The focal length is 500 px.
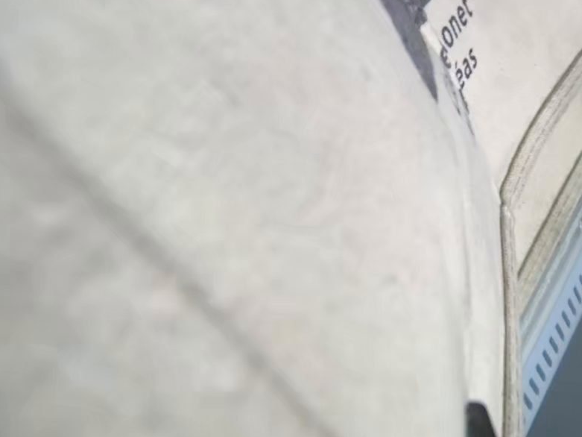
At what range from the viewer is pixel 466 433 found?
0.275ft

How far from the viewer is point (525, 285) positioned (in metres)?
0.318

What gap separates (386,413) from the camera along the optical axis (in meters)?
0.083

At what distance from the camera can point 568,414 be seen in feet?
1.220

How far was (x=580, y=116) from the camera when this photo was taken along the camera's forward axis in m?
0.317
